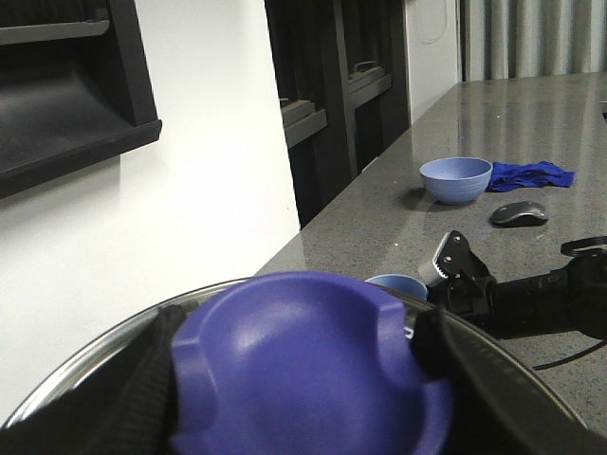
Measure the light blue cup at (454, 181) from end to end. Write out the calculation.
Physical size ~ 12.7 cm
Edges: (422, 181), (488, 181)
Size in pixels = 488 - 422 = 66 px
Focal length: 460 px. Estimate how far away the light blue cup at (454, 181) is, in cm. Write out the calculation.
Depth = focal length * physical size / size in pixels = 460 * 12.7 / 66 = 88.5 cm
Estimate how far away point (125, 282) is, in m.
0.572
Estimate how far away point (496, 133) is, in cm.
142.3
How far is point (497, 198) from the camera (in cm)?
97.0
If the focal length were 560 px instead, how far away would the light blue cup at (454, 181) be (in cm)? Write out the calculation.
Depth = focal length * physical size / size in pixels = 560 * 12.7 / 66 = 107.8 cm
